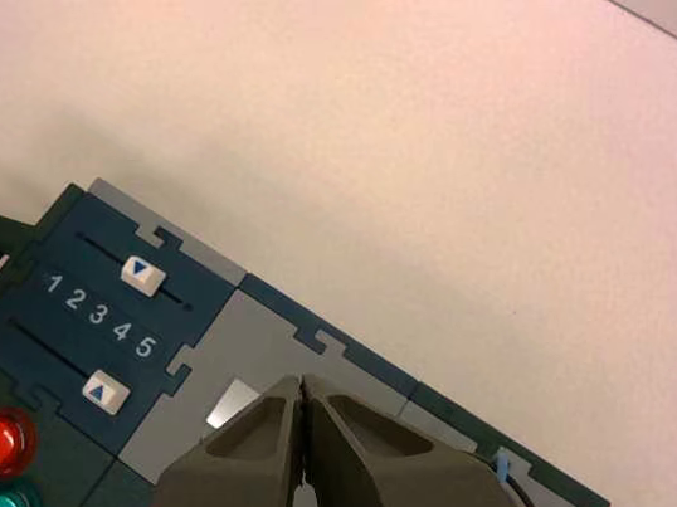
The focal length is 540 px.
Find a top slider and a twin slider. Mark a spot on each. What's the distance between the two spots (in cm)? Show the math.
Top slider: at (145, 276), depth ≈ 25.5 cm
Twin slider: at (107, 394), depth ≈ 24.2 cm
Gap across the image ≈ 5.6 cm
Depth gap = 25.5 - 24.2 = 1.3 cm
Total distance = sqrt(gap across the image^2 + depth gap^2) = sqrt(5.6^2 + 1.3^2) = 5.7 cm
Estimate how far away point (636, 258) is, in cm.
35.1
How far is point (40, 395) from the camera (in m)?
0.257
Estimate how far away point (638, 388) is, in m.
0.329
